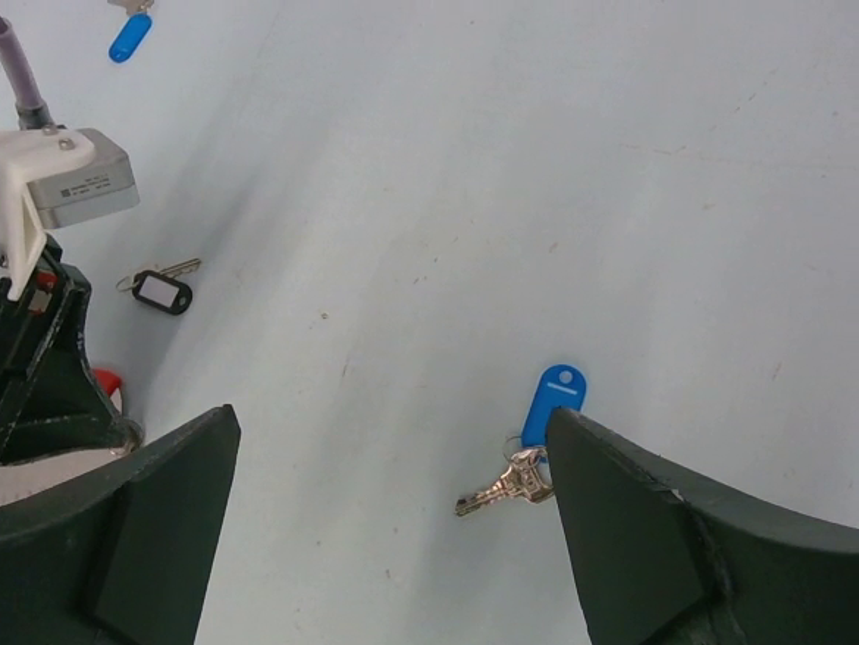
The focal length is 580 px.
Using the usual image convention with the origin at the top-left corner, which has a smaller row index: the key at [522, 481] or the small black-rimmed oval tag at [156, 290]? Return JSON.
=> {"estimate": "the small black-rimmed oval tag"}
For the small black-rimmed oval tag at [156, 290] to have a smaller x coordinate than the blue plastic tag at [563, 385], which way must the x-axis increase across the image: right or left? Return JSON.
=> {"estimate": "right"}
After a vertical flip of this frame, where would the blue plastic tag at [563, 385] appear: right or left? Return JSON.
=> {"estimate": "right"}
